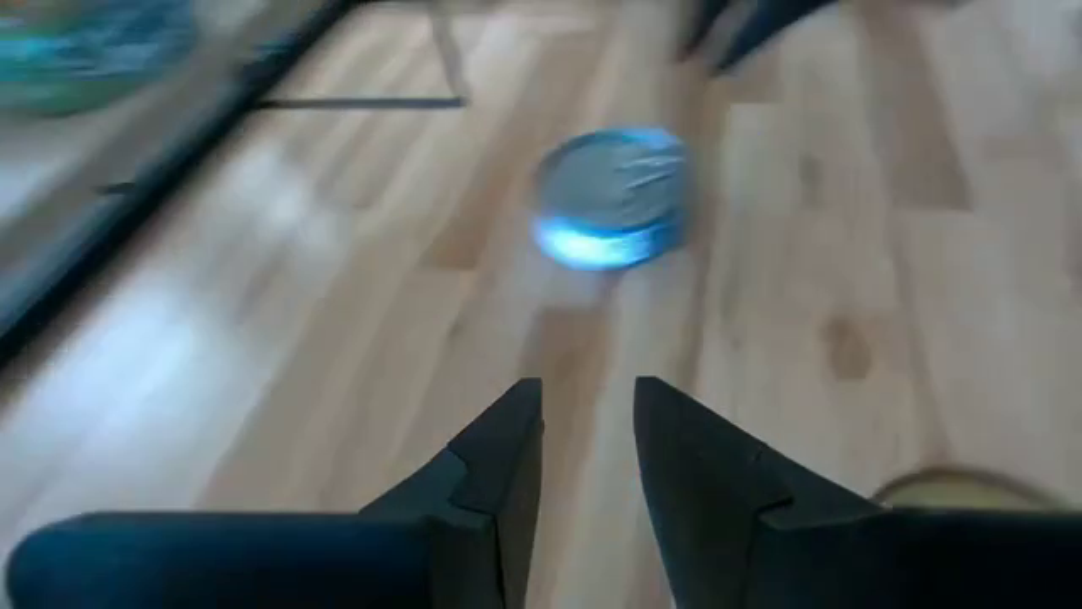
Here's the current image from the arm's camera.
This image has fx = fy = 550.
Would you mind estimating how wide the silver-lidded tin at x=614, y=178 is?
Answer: 83 mm
